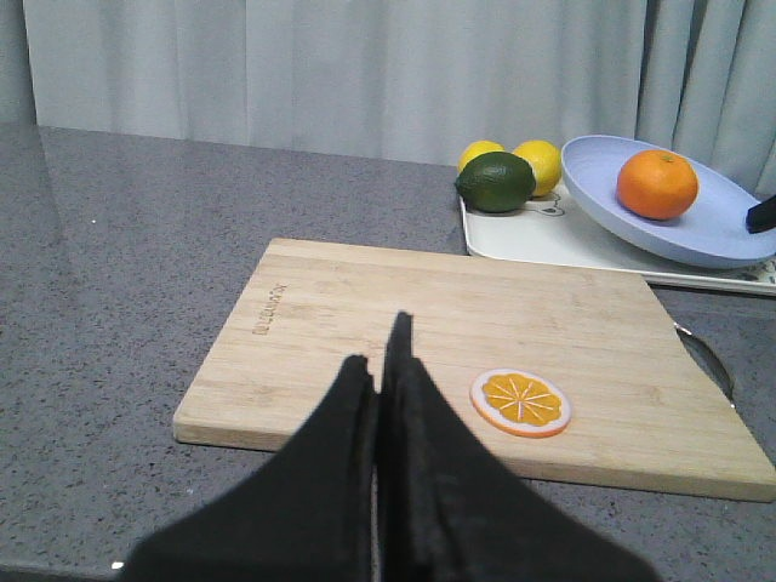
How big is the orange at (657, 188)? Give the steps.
Actual size ≈ 7.2 cm
Edges: (657, 149), (657, 218)
Size in the image = 218 - 149 = 69 px
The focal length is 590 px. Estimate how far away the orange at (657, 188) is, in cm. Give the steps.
Depth = focal length · actual size / size in the image = 590 · 7.2 / 69 = 61.6 cm
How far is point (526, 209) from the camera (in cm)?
70.3
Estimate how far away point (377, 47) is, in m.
0.78
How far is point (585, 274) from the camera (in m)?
0.53
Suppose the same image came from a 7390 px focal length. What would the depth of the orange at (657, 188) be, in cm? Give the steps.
Depth = focal length · actual size / size in the image = 7390 · 7.2 / 69 = 771.1 cm
